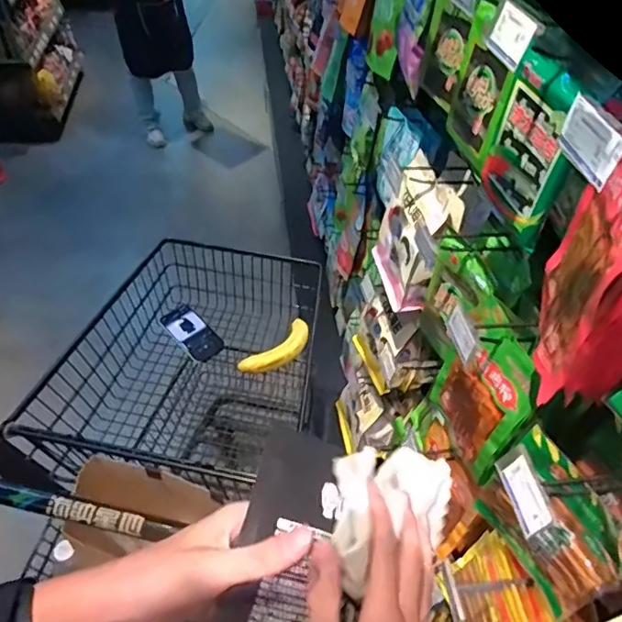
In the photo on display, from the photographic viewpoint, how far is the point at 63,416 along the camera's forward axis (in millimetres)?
901

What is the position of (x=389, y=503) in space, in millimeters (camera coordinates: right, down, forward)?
(59, 145, 390)

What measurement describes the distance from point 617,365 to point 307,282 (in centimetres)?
71.8

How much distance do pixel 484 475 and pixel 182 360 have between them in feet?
2.183

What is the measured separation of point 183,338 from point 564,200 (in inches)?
31.83

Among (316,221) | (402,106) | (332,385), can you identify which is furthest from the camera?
(316,221)

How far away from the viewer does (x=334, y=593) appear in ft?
1.104

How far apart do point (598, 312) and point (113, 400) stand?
0.888 m

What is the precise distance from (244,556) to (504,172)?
530 millimetres

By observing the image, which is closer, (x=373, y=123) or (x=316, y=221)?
(x=373, y=123)

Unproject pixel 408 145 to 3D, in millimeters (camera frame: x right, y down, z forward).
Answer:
(209, -354, 1101)

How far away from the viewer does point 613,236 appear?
0.447 m

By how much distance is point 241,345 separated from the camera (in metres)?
1.159

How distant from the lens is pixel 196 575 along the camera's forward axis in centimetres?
31.0

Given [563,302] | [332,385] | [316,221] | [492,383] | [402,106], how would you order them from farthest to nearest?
[316,221] > [332,385] > [402,106] > [492,383] > [563,302]

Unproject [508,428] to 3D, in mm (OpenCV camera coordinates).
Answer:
(257, 153, 670)

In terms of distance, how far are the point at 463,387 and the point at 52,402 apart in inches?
26.26

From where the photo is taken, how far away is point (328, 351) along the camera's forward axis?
5.416 ft

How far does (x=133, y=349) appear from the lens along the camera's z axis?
1083 millimetres

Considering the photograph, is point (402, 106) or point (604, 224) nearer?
point (604, 224)

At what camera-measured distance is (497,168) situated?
64.4cm

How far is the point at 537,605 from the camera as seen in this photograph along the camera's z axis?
0.754m

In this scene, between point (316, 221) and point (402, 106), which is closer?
point (402, 106)
